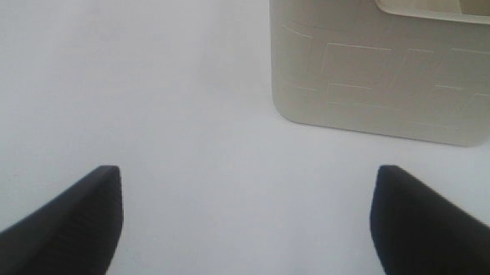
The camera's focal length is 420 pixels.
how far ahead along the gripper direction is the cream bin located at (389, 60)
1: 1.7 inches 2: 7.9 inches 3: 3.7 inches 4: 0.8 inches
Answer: 2
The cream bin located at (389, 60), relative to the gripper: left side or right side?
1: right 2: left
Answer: 1
